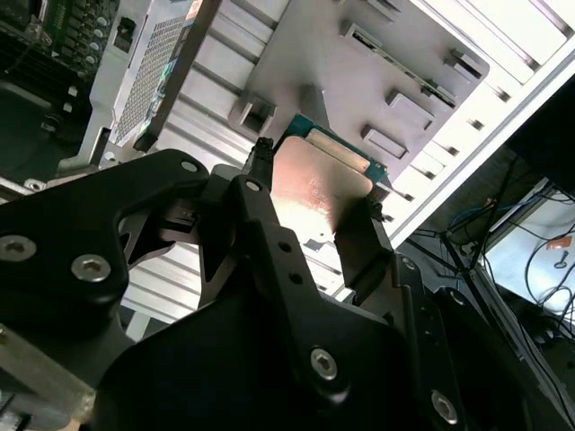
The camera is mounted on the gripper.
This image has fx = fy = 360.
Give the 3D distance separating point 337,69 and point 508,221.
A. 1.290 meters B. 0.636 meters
A
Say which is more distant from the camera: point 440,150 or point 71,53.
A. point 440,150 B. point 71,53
A
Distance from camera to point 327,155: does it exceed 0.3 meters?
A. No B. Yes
A
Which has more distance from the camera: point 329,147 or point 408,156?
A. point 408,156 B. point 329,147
A
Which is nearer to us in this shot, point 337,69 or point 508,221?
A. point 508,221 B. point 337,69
B
